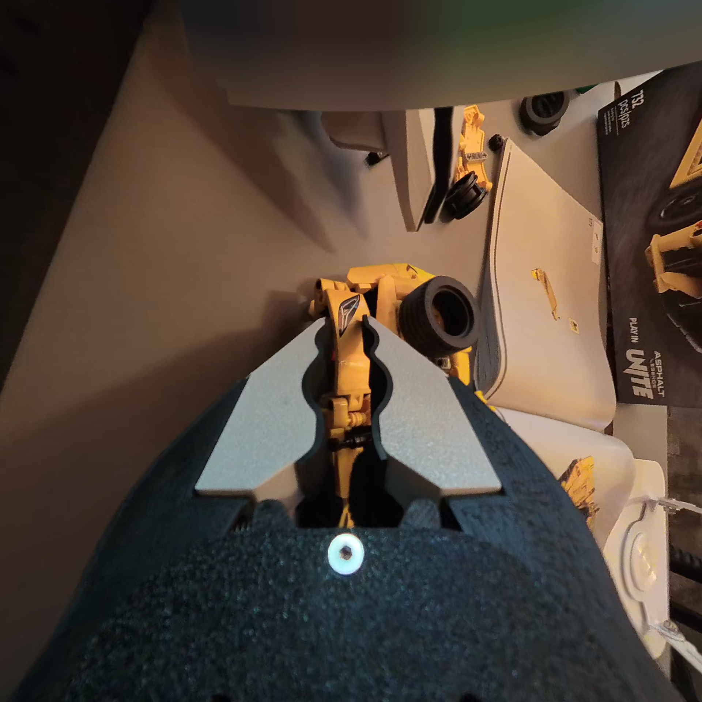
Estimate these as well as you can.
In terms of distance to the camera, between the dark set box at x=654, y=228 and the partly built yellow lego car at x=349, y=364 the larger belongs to the dark set box.
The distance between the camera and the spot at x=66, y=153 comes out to 13.0 cm.
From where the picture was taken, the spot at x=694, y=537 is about 211.2 cm away.
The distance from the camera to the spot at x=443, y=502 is 6.2 cm.
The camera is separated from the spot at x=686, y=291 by 31.2 cm.
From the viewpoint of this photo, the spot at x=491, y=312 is 25.3 cm away.
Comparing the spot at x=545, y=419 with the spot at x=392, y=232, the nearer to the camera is the spot at x=392, y=232.
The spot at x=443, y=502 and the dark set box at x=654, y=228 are 46.0 cm apart.
